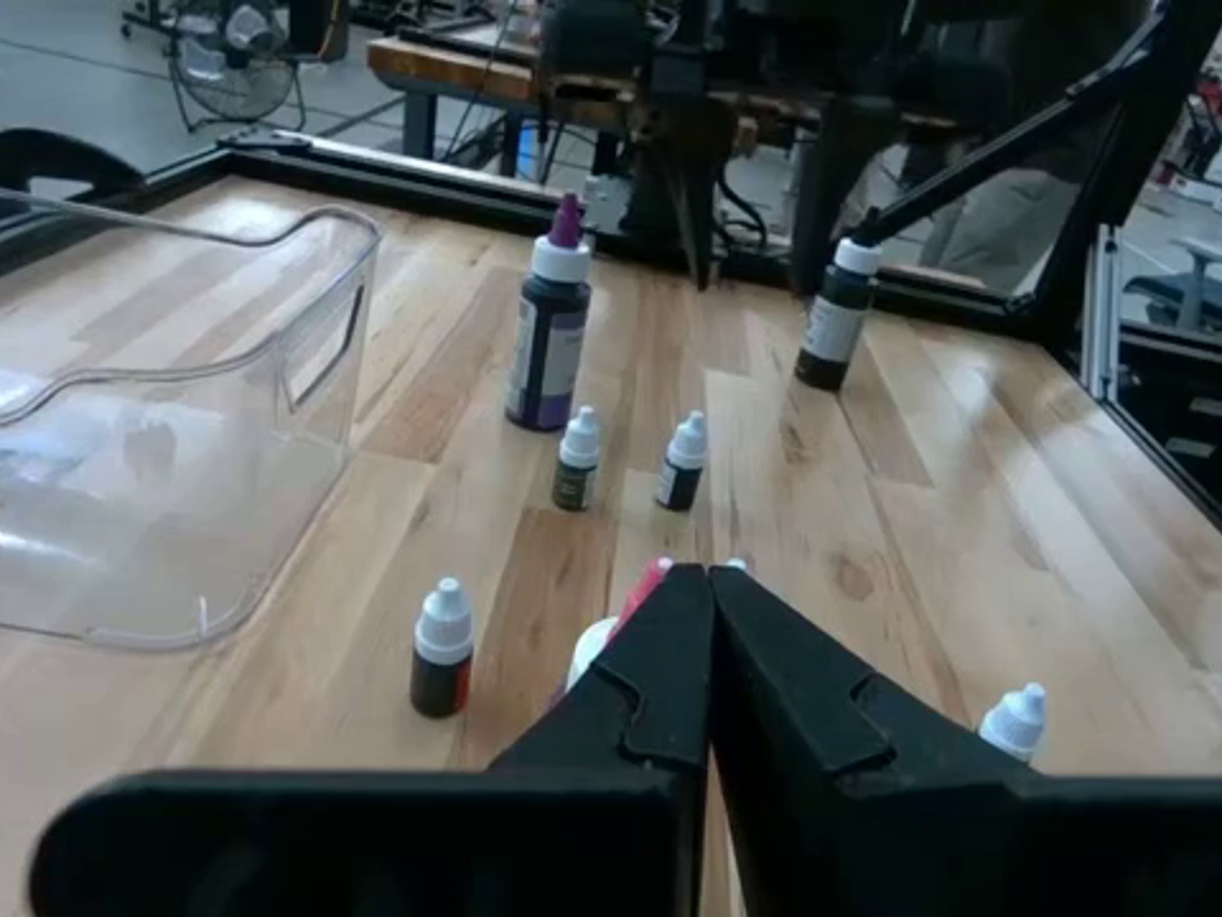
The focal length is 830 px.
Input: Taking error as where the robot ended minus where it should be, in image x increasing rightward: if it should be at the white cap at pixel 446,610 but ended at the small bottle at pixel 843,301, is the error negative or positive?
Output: Positive
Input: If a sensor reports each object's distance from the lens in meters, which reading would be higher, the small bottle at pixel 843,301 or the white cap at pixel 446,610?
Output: The small bottle
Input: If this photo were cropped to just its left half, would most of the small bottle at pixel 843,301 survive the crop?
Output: No
